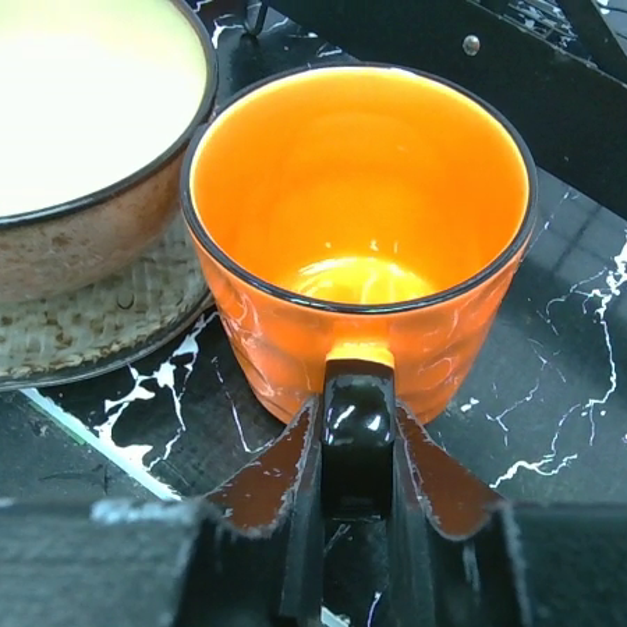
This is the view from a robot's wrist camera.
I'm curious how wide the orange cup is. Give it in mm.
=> Around 74 mm, I'd say.
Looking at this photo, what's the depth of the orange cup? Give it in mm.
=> The depth is 183 mm.
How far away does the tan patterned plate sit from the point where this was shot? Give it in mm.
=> The tan patterned plate sits about 182 mm away.
